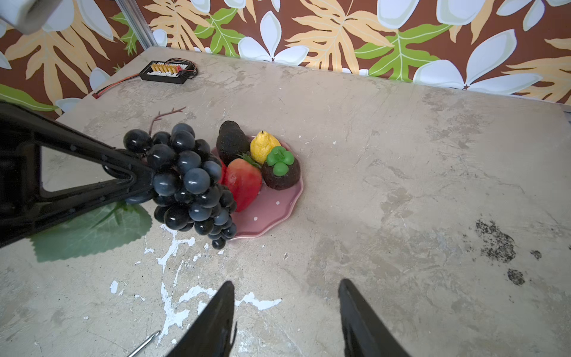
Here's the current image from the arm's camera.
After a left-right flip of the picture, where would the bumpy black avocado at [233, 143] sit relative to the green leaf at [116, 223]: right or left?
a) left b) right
a
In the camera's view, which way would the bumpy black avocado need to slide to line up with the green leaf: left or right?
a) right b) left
b
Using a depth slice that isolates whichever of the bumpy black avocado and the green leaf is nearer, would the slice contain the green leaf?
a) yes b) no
a
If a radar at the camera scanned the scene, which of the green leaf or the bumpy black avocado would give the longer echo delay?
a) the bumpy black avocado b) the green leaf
a
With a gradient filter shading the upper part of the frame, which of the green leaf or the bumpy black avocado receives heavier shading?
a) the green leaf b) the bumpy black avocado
b
